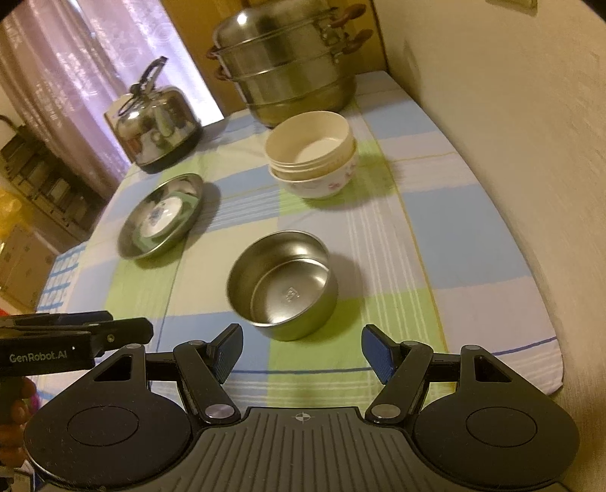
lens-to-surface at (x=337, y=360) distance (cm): 25.3
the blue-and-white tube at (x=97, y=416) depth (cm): No blue-and-white tube in this image.
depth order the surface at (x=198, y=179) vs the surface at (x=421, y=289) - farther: surface at (x=198, y=179)
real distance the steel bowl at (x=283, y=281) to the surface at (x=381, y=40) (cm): 69.5
